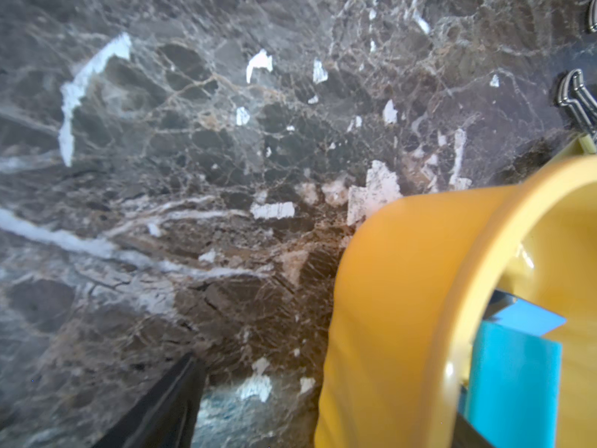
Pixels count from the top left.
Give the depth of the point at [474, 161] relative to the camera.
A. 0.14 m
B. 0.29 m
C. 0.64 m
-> A
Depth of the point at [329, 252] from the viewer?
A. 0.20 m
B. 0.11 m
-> B
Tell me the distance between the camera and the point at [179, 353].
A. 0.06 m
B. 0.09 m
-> B
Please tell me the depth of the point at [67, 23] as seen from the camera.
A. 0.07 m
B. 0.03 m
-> A
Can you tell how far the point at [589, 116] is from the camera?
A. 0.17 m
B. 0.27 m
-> A
